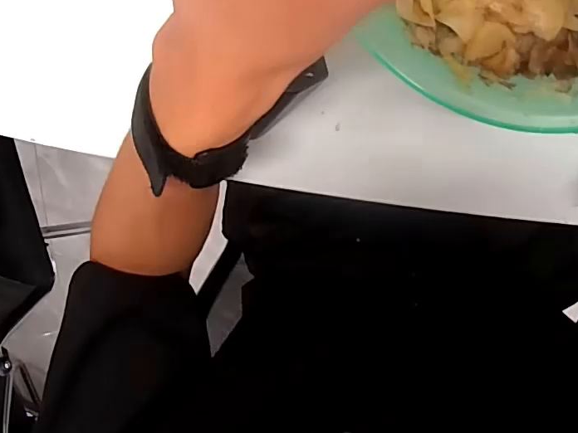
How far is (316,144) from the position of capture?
0.317 m

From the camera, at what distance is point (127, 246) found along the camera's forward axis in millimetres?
313

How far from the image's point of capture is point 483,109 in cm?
20.9

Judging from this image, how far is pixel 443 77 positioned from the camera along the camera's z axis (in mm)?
209

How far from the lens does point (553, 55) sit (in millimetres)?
214

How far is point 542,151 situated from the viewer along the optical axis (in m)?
0.288

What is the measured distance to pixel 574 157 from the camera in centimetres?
28.6

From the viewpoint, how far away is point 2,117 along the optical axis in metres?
0.357
